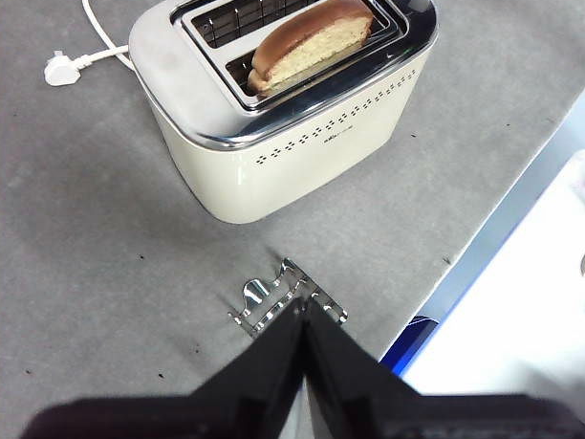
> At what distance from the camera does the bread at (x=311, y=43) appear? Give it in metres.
~0.311 m.
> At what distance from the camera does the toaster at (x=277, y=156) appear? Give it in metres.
~0.355 m.
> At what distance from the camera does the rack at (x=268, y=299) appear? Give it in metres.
~0.453 m.
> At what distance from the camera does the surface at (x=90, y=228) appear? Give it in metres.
~0.472 m.
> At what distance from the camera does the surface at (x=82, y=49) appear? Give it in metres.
~0.557 m.
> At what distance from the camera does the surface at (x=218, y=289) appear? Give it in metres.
~0.454 m.
